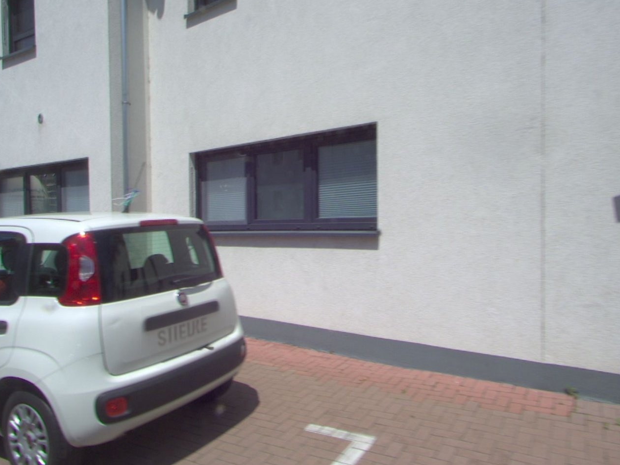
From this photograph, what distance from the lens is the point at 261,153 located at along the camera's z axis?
6.04 meters

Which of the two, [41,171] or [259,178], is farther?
[41,171]

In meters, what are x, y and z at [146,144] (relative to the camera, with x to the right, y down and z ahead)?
(-2.44, -1.27, 7.09)

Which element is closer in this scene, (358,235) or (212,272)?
(212,272)

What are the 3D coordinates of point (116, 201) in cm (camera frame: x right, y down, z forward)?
(-274, -43, 670)

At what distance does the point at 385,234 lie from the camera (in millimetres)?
4815

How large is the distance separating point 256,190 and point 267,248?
79cm

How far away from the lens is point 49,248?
2.77 meters

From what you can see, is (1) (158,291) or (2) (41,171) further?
(2) (41,171)

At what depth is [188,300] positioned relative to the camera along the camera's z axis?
3.04 metres

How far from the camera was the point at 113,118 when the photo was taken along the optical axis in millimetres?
6668

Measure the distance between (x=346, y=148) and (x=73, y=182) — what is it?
4.57 meters

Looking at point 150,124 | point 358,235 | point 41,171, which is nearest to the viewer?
point 358,235

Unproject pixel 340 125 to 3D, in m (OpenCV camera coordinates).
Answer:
(0.31, -1.09, 5.09)

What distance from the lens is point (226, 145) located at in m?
6.19

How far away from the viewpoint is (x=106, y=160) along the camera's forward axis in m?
6.68

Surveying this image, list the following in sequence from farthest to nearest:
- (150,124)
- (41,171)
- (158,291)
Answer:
(41,171) → (150,124) → (158,291)

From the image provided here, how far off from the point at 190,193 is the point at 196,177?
9.0 inches

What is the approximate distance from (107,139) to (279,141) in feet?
8.72

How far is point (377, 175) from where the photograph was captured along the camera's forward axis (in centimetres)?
512

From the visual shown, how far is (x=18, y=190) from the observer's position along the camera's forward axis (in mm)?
8202

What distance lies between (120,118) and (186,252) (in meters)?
3.76

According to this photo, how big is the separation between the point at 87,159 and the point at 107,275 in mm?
5031
